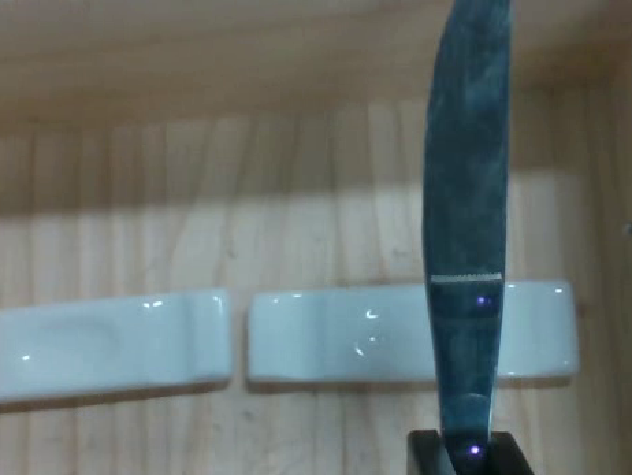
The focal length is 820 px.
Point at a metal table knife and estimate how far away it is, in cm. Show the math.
Position in the image: (467, 206)
Endpoints: (423, 240), (505, 242)
Apparent size = sqrt((505 - 423)**2 + (242 - 240)**2) = 82 px
Physical size ~ 1.7 cm
Distance = focal length * physical size / apparent size = 820 * 1.7 / 82 = 17.0 cm
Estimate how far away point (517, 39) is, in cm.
27.8
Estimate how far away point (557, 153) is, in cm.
30.3
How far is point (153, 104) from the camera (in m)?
0.310
